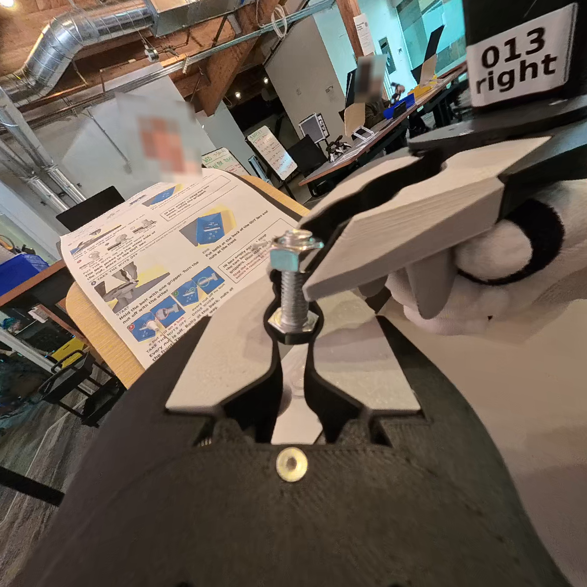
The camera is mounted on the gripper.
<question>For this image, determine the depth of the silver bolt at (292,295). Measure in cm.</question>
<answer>The silver bolt at (292,295) sits about 7.9 centimetres away.</answer>
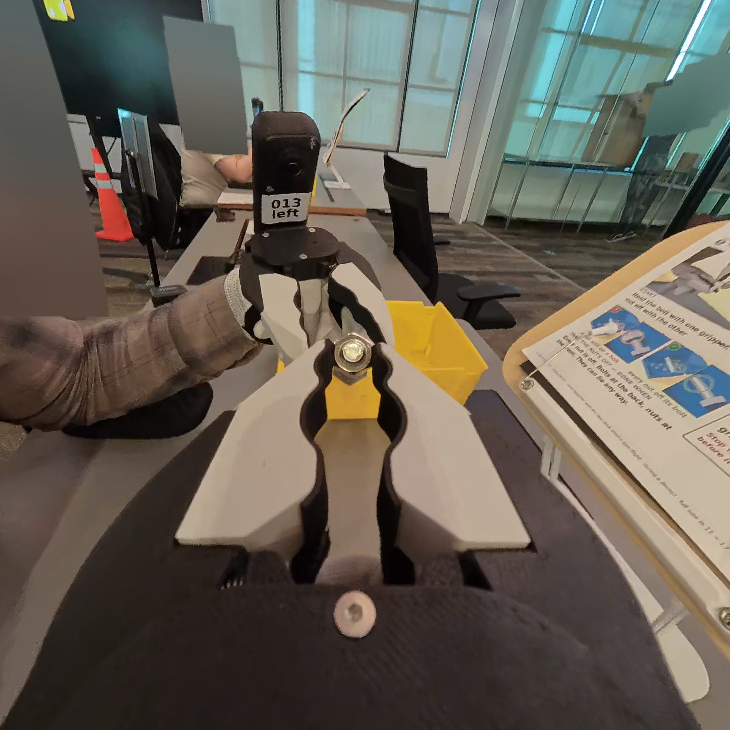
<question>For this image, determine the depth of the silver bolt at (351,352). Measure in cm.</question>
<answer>The silver bolt at (351,352) sits about 14.0 centimetres away.</answer>
